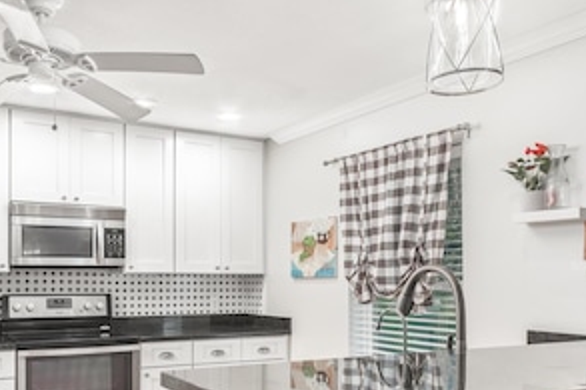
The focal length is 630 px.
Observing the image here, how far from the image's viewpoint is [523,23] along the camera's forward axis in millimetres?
3014

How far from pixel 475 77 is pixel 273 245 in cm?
351

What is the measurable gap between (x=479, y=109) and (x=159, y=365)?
2565mm

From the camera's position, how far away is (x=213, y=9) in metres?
2.74

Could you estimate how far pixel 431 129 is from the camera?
3.75 m

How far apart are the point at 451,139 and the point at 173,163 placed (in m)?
2.11

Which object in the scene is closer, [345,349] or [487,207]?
[487,207]

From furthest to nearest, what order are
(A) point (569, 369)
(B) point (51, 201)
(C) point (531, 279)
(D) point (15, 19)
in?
(B) point (51, 201)
(C) point (531, 279)
(D) point (15, 19)
(A) point (569, 369)

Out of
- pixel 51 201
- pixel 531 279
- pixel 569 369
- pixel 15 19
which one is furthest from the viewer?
pixel 51 201

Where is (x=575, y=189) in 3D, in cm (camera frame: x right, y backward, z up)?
(125, -298, 2)

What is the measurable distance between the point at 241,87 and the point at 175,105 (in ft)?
1.90

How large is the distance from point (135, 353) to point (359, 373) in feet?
9.78

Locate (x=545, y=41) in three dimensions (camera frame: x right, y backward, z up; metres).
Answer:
(1.15, -3.13, 0.70)

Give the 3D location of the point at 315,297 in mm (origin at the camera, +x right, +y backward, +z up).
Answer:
(149, -4583, -746)

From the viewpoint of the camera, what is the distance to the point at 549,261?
10.0ft

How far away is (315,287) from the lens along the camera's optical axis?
4.59 meters

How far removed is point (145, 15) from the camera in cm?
276

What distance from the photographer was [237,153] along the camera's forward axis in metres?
5.07

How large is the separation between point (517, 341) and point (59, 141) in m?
3.07

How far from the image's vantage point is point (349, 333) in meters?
4.25

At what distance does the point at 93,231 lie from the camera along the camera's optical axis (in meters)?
4.24

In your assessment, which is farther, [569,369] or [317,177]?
[317,177]

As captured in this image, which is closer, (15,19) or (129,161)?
(15,19)
